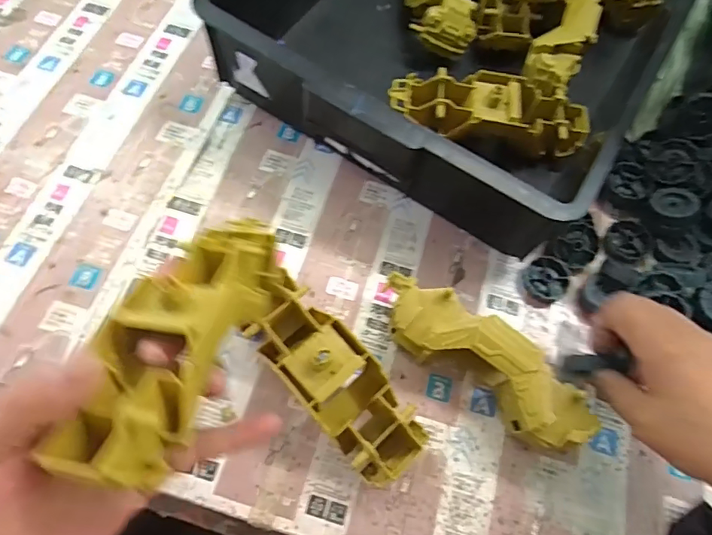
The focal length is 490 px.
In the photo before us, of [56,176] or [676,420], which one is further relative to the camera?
[56,176]

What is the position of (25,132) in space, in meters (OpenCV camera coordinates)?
(-0.304, -0.124, 0.454)

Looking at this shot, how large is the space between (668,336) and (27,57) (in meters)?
0.61

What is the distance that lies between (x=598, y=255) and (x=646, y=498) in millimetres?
193

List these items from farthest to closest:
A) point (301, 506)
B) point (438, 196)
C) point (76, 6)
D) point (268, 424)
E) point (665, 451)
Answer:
point (76, 6), point (438, 196), point (301, 506), point (665, 451), point (268, 424)

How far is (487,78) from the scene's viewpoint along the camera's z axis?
45.1 centimetres

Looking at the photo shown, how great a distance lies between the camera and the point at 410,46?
54.0 cm

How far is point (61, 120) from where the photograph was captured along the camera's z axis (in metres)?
0.46

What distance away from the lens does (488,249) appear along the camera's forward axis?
17.20 inches

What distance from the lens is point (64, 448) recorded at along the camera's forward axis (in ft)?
0.70

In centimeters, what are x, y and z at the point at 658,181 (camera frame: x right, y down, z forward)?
(27.4, -7.7, 44.7)

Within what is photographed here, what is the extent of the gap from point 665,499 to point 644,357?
135mm

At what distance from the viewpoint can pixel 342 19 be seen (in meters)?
0.52

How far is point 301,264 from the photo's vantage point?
1.359ft

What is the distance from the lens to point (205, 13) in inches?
15.16

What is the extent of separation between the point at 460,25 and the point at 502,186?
0.22 meters

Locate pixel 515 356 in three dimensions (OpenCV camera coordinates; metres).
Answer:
(0.111, 0.062, 0.341)

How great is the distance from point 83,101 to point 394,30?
32.5 centimetres

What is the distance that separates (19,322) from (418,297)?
0.31 metres

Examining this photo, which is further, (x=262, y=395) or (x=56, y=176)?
(x=56, y=176)

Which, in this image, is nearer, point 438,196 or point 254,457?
point 254,457

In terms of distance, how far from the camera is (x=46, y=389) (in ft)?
0.67

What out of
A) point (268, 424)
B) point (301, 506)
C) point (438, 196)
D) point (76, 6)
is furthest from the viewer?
point (76, 6)
